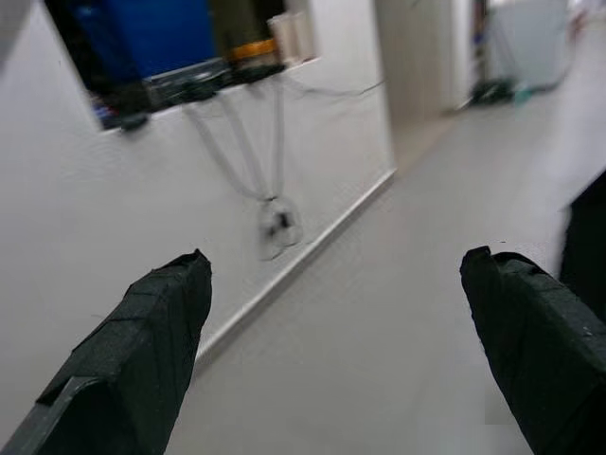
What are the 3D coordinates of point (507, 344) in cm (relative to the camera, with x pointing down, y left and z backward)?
(2.6, -4.3, -8.2)

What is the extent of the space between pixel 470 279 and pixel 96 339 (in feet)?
0.285

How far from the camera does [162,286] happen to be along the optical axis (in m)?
0.081

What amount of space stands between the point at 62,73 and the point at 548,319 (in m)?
1.100

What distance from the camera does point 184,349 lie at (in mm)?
83

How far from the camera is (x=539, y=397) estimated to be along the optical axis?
7.3 cm

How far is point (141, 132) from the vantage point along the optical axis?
3.407 feet

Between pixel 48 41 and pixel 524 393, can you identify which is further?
pixel 48 41

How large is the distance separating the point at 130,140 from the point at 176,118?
0.153m

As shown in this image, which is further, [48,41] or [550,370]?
[48,41]

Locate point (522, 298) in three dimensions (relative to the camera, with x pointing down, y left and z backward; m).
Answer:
(0.015, -0.044, -0.077)

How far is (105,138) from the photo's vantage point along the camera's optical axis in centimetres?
97.6

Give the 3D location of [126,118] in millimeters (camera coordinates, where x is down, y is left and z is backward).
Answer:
(-272, 463, -992)

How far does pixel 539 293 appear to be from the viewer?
0.246 ft

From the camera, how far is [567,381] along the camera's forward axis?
0.216ft

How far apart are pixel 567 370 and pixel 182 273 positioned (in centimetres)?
7.7

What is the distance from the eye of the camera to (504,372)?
3.31 inches

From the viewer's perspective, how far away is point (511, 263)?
0.285 ft

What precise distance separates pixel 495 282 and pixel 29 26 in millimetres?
1103
